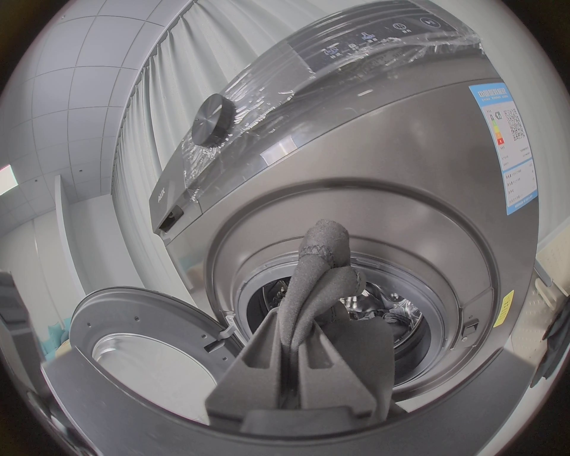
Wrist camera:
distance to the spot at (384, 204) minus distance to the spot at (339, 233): 0.029 m
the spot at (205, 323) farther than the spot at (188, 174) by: 0.066 m
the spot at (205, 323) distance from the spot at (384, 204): 0.334 m
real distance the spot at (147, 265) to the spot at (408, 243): 2.824 m
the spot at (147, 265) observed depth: 1.806 m
